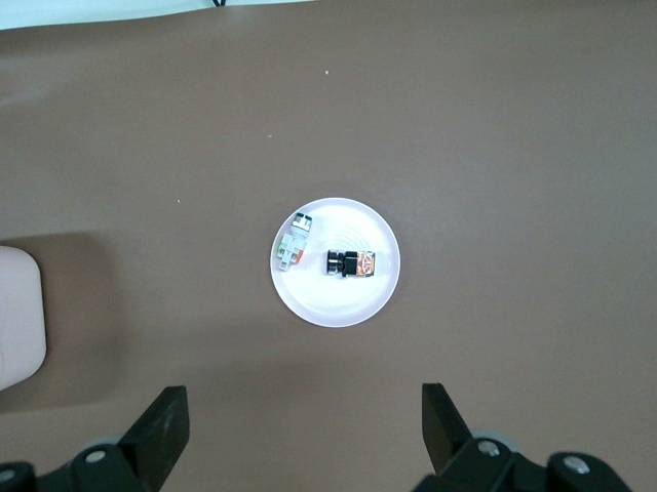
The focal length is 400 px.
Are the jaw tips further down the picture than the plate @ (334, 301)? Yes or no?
yes

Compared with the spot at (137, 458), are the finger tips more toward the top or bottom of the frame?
top

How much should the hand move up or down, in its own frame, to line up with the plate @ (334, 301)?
6.7 cm down

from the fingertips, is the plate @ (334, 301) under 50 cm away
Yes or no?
yes

